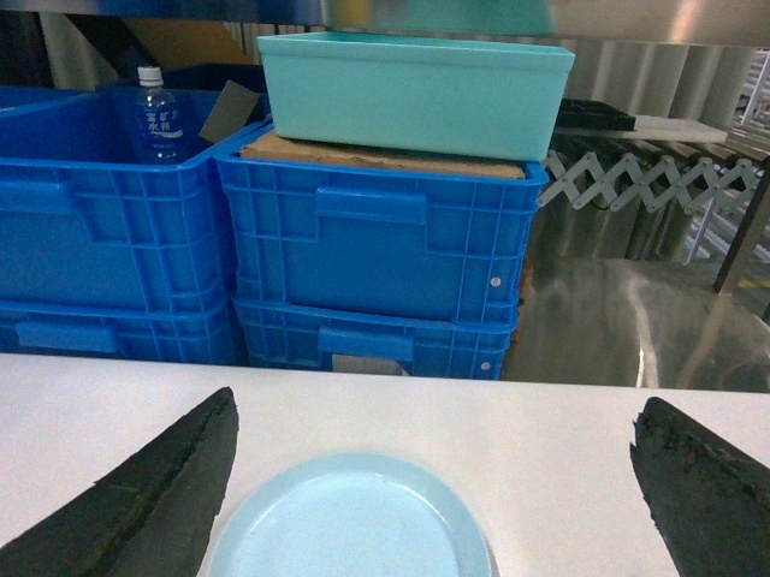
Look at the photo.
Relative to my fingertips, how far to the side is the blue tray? left 4.2 cm
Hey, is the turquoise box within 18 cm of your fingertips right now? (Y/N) N
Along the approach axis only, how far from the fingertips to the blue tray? 14.9 cm
